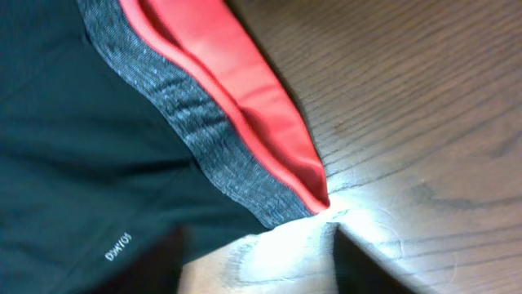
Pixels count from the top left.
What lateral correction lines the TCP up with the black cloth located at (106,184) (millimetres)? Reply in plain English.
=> Something like 122 mm to the left.
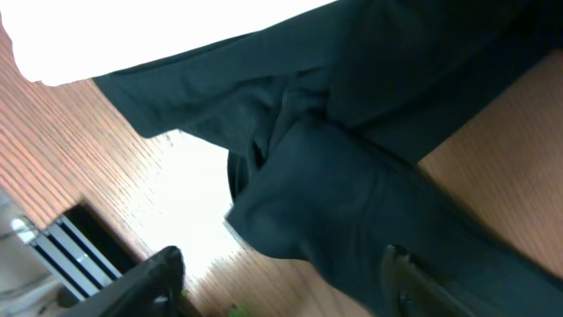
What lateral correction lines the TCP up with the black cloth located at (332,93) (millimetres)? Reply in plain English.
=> Something like 34 mm to the right.
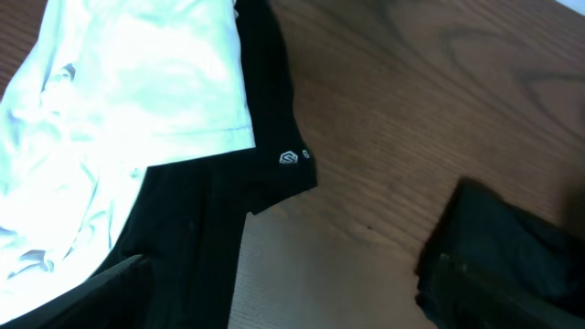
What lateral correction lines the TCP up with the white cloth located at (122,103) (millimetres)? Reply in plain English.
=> Something like 155 mm to the left.
